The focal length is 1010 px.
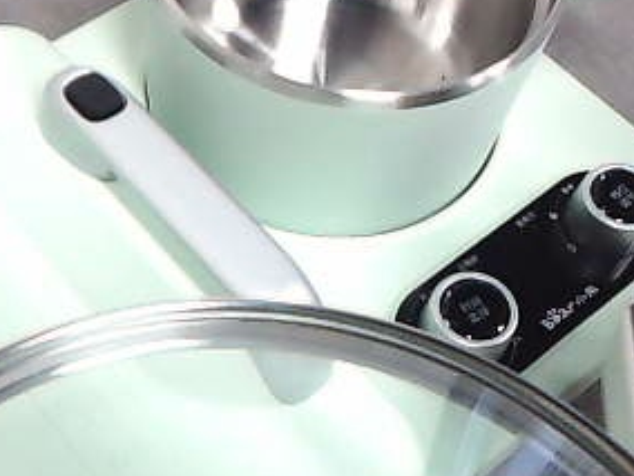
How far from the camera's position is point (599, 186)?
0.418m

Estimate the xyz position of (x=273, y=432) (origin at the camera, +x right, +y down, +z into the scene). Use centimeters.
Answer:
(-1.4, 6.3, 32.6)

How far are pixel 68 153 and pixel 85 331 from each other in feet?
0.690

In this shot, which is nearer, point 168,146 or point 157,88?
point 168,146

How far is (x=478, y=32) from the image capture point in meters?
0.437

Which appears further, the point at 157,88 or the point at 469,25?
the point at 469,25

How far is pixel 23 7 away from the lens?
531 millimetres

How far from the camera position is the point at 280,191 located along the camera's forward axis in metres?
0.383

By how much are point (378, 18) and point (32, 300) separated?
0.215 m

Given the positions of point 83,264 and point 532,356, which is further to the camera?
point 532,356

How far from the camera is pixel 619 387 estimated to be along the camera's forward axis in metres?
0.271

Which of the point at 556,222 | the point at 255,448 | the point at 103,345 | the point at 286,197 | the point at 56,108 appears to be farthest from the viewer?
the point at 556,222

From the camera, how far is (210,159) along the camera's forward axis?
38.7 centimetres

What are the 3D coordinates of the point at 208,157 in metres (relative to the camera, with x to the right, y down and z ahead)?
(-0.041, -0.031, 0.387)

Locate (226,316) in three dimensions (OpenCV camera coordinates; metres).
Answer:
(-0.015, 0.013, 0.172)

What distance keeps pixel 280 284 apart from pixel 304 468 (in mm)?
60

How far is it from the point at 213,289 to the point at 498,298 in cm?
10.9

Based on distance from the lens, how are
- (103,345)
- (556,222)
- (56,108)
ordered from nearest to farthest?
(103,345) → (56,108) → (556,222)

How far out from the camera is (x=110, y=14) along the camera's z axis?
0.457 metres

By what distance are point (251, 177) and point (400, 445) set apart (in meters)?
0.116

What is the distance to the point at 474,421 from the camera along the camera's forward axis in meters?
0.177

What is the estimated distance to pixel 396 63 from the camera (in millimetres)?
463

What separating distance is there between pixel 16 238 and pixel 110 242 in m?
0.033
